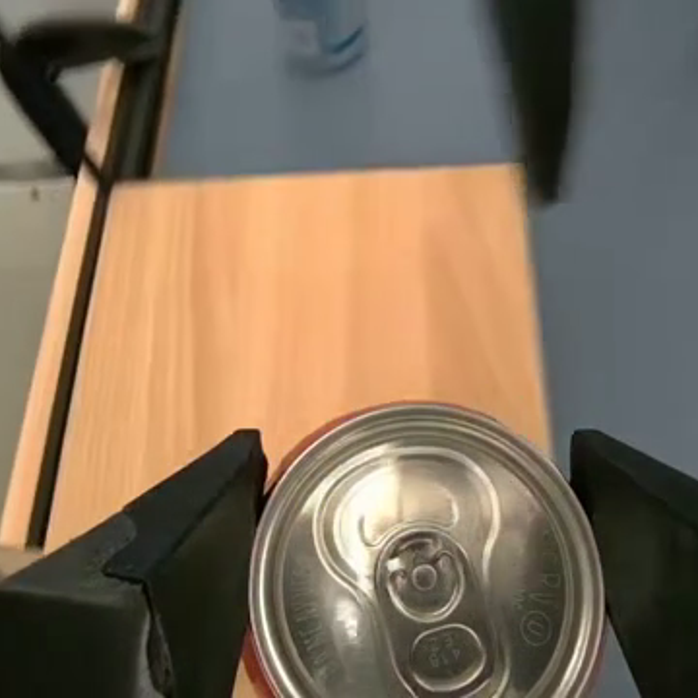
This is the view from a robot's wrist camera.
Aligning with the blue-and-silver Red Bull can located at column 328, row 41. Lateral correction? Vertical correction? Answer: 31 millimetres left, 103 millimetres up
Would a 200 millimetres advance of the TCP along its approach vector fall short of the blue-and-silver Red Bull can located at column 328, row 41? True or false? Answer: true
